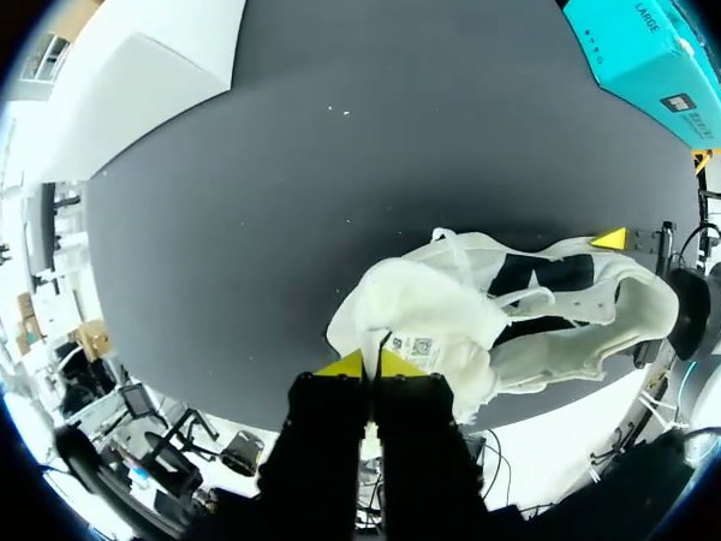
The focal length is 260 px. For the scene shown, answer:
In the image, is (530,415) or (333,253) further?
(530,415)

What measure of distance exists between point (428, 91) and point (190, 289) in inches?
12.00

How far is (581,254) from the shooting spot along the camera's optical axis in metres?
0.172

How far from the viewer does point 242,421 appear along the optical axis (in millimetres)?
279

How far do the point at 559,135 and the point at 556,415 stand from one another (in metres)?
1.792

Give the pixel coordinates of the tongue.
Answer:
[418, 343]

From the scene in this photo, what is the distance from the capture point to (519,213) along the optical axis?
0.182 metres

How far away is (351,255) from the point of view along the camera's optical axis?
8.11 inches

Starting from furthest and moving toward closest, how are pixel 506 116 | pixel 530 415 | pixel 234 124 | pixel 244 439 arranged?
pixel 244 439 > pixel 530 415 > pixel 234 124 > pixel 506 116

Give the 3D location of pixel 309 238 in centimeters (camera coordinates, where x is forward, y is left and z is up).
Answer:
(20.6, 4.2, 2.6)

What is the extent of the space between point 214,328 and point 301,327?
108 mm

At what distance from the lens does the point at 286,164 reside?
7.62 inches

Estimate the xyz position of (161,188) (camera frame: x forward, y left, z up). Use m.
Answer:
(0.211, 0.228, 0.090)

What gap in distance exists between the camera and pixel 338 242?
0.205 metres

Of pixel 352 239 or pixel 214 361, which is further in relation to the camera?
pixel 214 361

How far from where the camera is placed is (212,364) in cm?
25.7

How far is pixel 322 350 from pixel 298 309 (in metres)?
0.046

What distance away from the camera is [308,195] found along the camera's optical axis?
7.80 inches
